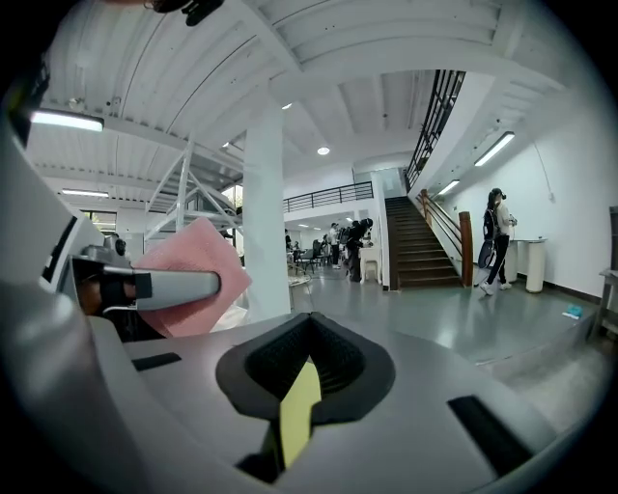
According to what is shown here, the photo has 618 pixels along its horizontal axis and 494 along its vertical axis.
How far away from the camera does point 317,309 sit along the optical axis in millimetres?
1962

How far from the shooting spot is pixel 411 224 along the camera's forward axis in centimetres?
371.7

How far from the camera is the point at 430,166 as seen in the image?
2697 mm

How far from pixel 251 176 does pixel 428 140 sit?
443.3cm

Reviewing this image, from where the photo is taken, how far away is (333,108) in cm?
402.0

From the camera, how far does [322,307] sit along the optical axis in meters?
2.009

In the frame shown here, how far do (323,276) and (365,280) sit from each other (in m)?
1.234

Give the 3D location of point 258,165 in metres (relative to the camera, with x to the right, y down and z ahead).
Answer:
(-0.399, -0.580, 1.014)

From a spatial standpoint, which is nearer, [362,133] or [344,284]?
[344,284]

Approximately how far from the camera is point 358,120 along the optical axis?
4.539 metres

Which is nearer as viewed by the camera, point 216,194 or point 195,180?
point 195,180

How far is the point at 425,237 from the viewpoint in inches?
121.28

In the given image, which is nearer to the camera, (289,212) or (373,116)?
(373,116)

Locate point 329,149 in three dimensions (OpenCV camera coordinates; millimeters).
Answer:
(898, -4264, 6095)

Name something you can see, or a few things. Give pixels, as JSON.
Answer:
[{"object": "cloth", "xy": [199, 245]}]

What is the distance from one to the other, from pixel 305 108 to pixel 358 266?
5353 mm

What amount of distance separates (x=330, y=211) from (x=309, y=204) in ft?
3.841

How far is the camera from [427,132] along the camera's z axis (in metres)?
2.580
